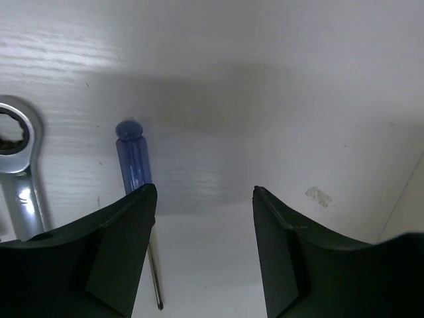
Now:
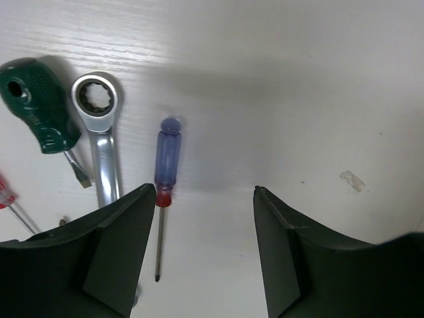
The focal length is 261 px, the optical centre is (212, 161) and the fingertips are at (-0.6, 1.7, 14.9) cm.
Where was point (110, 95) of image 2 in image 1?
[23, 127]
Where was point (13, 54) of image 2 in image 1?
out of view
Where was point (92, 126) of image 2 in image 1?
[3, 167]
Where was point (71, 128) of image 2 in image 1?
out of view
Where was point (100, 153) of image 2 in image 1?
[19, 199]
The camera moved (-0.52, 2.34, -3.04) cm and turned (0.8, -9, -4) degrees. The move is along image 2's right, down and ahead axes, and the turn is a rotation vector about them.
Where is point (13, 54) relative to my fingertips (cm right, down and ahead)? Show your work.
In image 1: out of view, so can't triangulate
Estimated depth ≈ 17.0 cm
Right of the camera ≈ -13.1 cm
Down from the camera ≈ -7.1 cm
Offset = (right, down, depth) - fingertips = (-13.1, -7.1, 17.0) - (-0.6, 1.7, 14.9) = (-12.5, -8.8, 2.1) cm
Between the fingers? no
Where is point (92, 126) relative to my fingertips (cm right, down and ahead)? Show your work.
In image 1: (3, 167)
Lens distortion: small
Without the rotation = (3, 167) rotated by (-0.8, 9, 4) degrees = (63, 158)
Disparity in y = 158 - 126 = 32 px
Pixels from centre = 158 - 161 = -3 px
Depth = (focal length * move down - pixels from centre * move ahead) / disparity = (261 * 2.34 - (-3) * (-3.04)) / 32 = (610.74 - 9.12) / 32 = 601.62 / 32 = 18.8 cm
Right of the camera = (x - centre x) * depth / focal length = (92 - 212) * 18.8 / 261 = -8.6 cm
Down from the camera = (y - centre y) * depth / focal length = (126 - 161) * 18.8 / 261 = -2.5 cm
Offset = (right, down, depth) - fingertips = (-8.6, -2.5, 18.8) - (-0.6, 1.7, 14.9) = (-8.0, -4.2, 3.9) cm
Between the fingers? no
